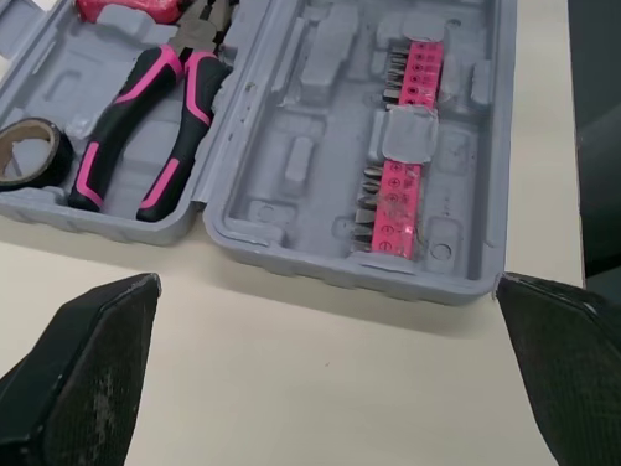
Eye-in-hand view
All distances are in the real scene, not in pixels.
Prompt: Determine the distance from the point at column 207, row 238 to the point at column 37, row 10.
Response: about 16.9cm

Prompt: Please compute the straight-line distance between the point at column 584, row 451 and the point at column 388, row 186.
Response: about 14.5cm

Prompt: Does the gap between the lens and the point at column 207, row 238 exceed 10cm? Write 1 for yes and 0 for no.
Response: 1

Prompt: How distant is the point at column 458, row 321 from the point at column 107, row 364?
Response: about 15.4cm

